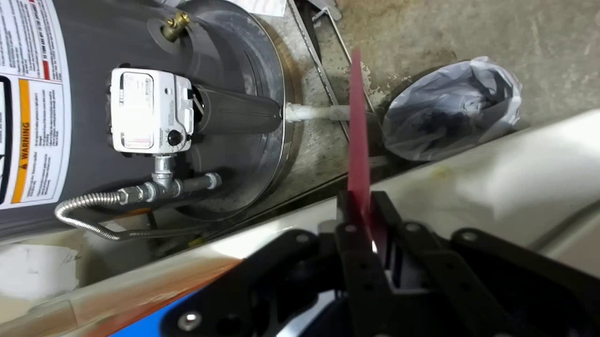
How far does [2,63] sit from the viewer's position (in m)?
0.396

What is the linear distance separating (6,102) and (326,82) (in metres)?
0.582

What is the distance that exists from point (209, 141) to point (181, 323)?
0.627 m

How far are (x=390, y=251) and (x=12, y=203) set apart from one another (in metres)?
0.518

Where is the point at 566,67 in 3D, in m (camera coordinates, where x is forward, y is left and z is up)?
(0.899, -0.688, 0.272)

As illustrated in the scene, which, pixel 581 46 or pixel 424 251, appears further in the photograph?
pixel 581 46

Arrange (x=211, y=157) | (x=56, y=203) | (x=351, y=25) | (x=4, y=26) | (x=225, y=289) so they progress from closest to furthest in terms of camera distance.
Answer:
(x=225, y=289) → (x=4, y=26) → (x=56, y=203) → (x=211, y=157) → (x=351, y=25)

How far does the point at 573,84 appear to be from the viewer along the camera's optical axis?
894 mm

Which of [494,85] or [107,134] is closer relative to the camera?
[107,134]

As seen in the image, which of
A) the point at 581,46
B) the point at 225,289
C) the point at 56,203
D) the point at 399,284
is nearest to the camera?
the point at 225,289

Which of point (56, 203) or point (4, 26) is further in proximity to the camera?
point (56, 203)

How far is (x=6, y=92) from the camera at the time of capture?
1.307 feet

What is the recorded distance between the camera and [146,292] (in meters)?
0.336

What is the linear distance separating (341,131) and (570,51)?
0.653 meters

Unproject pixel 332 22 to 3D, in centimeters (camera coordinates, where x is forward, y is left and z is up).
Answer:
(116.7, -10.0, 50.6)

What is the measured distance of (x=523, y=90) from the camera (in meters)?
0.949

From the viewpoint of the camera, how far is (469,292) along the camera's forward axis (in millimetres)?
86

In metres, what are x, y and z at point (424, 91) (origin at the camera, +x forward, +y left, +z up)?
(0.892, -0.316, 0.206)

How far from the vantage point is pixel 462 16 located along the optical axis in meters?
1.007

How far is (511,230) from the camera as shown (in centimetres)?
22.5

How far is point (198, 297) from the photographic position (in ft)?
0.298

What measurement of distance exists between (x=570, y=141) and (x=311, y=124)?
629 millimetres

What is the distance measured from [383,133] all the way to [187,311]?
0.856 meters
